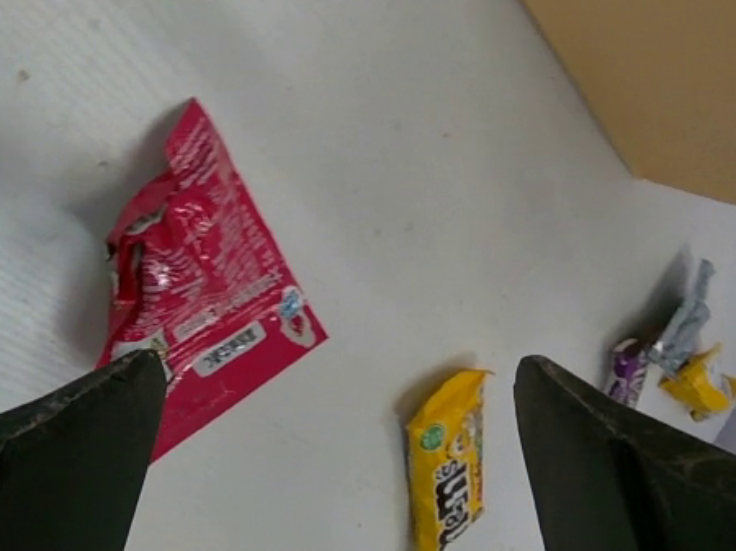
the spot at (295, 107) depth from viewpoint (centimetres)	23.9
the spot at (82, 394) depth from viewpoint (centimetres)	11.0
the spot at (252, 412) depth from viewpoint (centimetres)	27.8
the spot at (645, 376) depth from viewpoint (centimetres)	50.7
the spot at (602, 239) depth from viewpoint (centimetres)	42.0
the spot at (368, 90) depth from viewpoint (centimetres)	25.8
